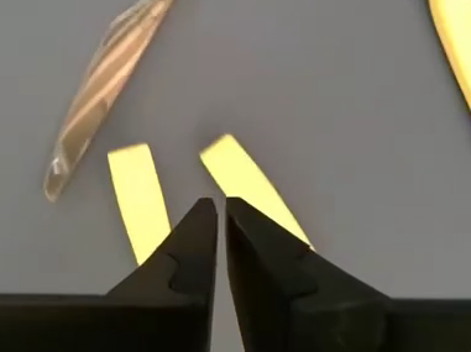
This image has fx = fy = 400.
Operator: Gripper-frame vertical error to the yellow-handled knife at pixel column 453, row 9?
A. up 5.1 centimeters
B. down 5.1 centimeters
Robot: A.
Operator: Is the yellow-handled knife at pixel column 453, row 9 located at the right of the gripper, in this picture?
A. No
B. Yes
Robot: B.
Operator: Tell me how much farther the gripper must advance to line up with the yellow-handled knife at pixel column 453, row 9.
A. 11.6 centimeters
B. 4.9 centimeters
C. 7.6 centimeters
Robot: A.
